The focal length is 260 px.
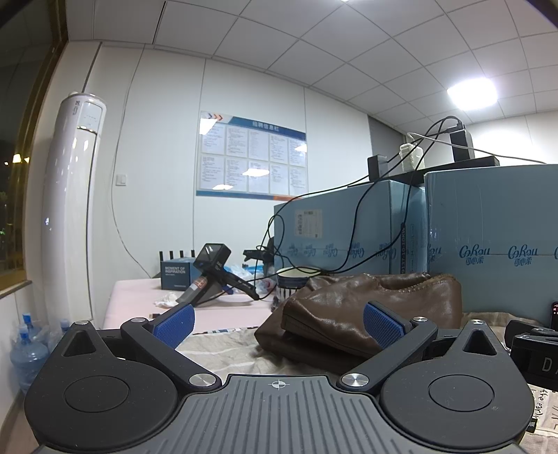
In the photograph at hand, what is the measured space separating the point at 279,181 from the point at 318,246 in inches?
80.63

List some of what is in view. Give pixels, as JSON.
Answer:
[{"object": "brown leather garment", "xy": [359, 309]}]

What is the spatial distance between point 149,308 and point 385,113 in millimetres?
3918

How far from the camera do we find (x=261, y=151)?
2.531 metres

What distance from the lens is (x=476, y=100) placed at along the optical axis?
2316 mm

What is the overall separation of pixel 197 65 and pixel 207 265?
245.0 centimetres

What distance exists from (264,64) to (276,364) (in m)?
2.894

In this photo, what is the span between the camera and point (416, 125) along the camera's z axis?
3.496 metres

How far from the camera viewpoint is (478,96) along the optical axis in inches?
87.94

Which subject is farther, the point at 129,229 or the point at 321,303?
the point at 129,229

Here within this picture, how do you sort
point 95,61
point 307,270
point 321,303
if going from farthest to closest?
point 95,61
point 307,270
point 321,303

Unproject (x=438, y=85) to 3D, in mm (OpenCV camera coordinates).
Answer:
(1935, -1875, 2325)

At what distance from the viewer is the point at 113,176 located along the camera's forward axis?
1.798 m

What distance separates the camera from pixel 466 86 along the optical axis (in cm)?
212.2

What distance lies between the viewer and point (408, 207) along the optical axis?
485 millimetres

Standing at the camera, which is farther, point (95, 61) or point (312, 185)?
point (312, 185)

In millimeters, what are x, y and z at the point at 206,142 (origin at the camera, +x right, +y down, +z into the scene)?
(-673, -899, 2225)

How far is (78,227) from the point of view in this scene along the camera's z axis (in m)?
1.191
